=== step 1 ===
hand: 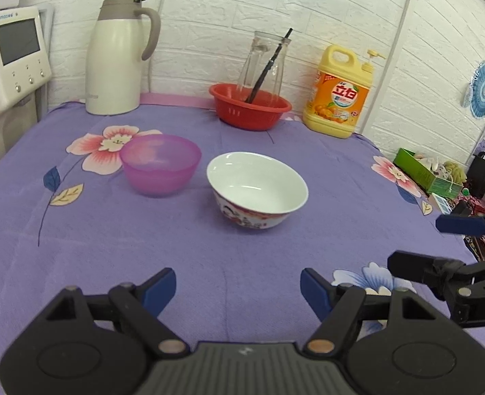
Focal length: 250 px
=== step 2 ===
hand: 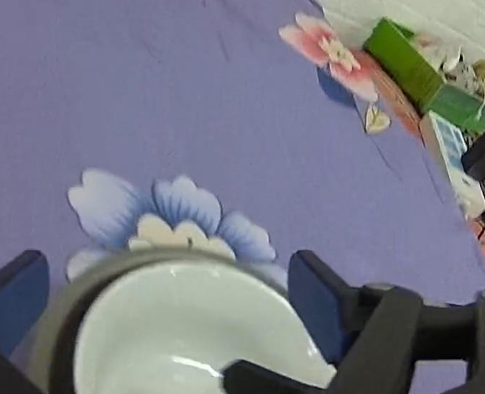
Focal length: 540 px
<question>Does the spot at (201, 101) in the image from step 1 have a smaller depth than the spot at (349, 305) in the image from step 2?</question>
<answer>no</answer>
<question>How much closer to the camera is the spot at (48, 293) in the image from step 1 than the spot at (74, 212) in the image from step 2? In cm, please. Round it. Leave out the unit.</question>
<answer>12</answer>
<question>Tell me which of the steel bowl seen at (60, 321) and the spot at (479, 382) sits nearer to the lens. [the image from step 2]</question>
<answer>spot at (479, 382)</answer>
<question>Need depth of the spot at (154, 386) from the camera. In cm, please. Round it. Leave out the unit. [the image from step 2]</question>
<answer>22</answer>
